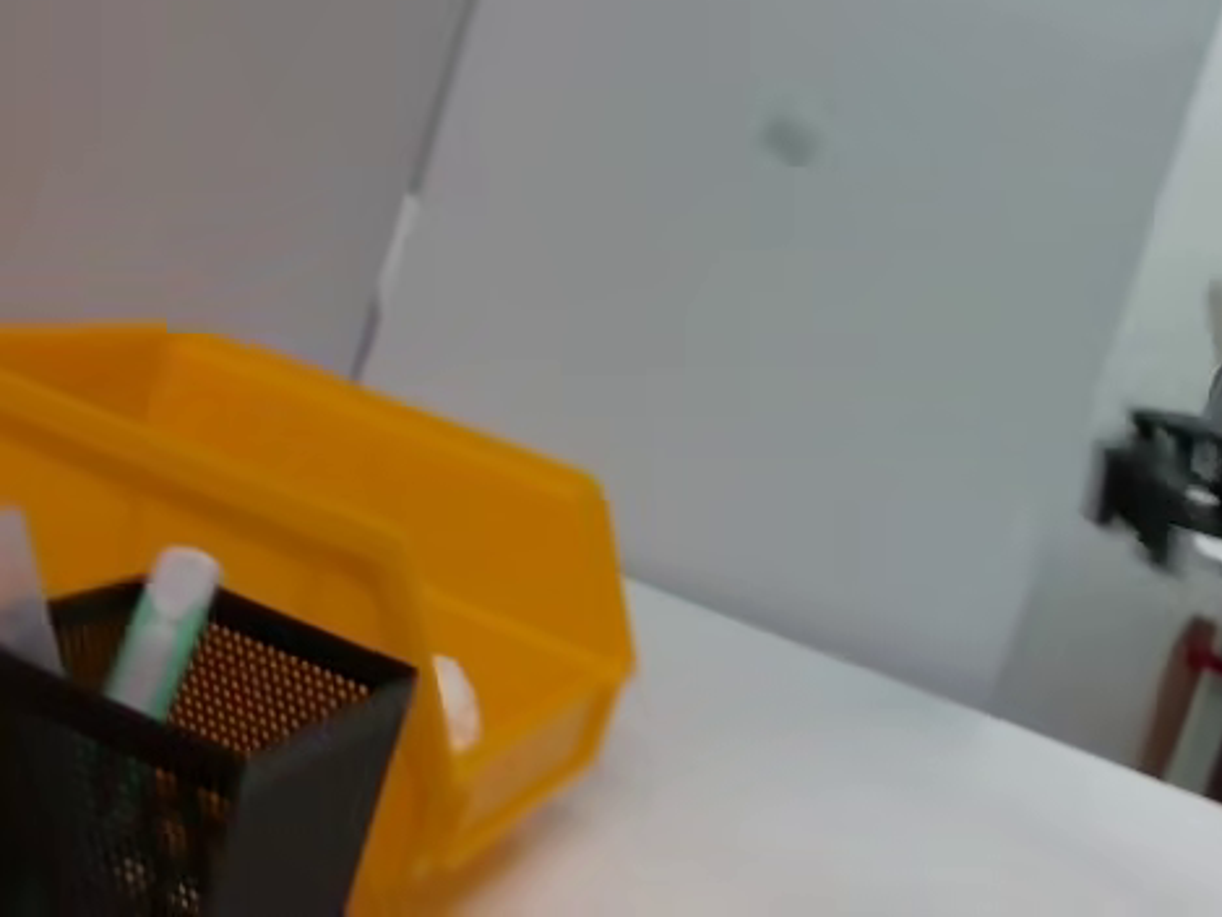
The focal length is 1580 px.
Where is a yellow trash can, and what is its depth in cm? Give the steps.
Pixel: (332, 472)
Edge pixels: (121, 325), (559, 786)
Size in pixels = sqrt((559 - 121)**2 + (786 - 325)**2) = 636 px
Real size ~ 23.1 cm
Depth = focal length * real size / size in pixels = 1580 * 23.1 / 636 = 57.4 cm
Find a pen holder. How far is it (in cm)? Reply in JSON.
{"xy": [235, 806], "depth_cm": 31.2}
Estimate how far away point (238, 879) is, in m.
0.32
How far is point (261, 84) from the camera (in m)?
0.74
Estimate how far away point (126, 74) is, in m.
0.64
